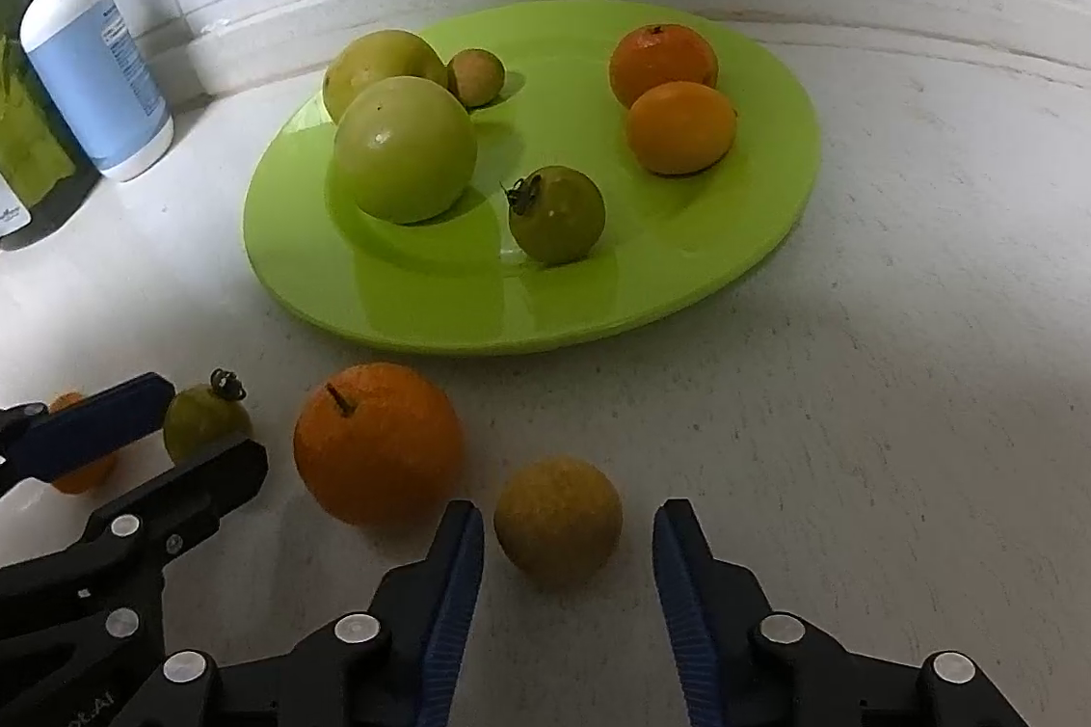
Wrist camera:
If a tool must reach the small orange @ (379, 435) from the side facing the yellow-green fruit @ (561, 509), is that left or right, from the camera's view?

right

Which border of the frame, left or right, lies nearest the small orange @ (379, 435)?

left

